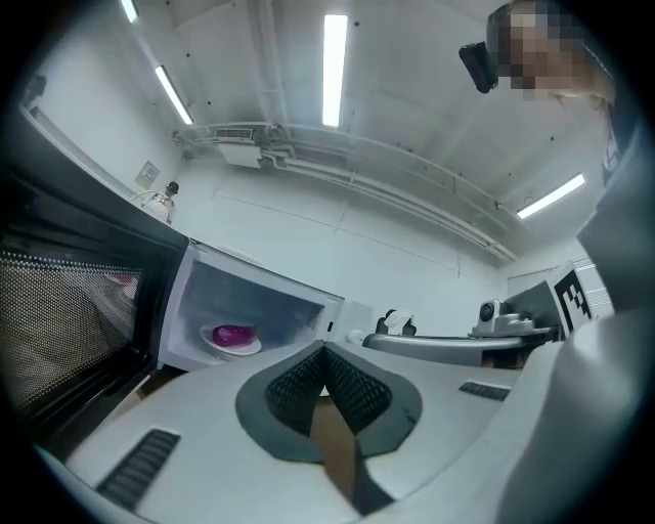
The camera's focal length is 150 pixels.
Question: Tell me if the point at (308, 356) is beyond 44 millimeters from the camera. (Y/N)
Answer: Y

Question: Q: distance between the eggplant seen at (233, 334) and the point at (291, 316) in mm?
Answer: 198 millimeters

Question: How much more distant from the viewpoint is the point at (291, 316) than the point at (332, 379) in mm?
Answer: 368 millimeters

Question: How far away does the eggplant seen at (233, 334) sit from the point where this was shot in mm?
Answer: 278 millimeters

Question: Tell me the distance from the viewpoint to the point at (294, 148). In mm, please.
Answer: 2249 millimeters

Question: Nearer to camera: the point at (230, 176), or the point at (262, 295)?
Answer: The point at (262, 295)

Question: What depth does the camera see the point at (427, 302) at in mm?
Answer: 2232 millimeters

